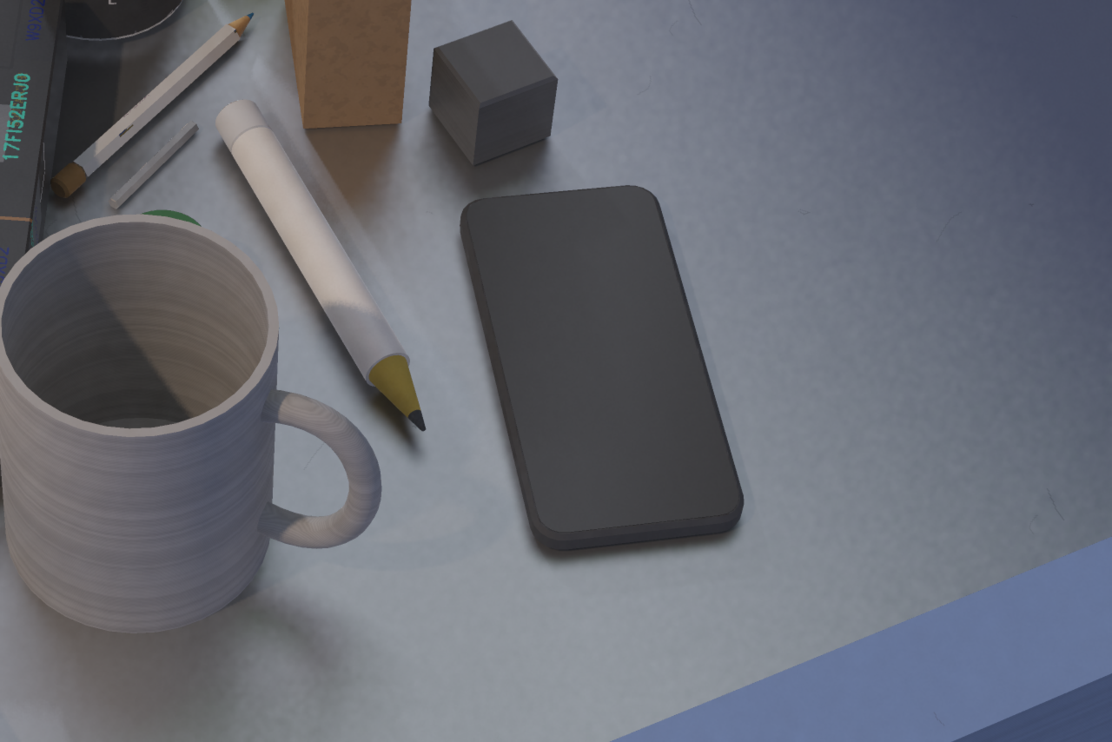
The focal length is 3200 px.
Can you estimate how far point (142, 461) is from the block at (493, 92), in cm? About 23.8 cm apart.
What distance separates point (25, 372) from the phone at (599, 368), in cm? 19.3 cm
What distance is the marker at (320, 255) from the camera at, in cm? That's 106.5 cm.
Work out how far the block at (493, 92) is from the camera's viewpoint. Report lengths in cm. It's 109.6 cm away.
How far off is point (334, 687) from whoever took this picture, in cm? Roughly 98.0 cm.
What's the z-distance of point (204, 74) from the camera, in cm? It's 113.2 cm away.
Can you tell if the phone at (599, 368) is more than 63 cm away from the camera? yep
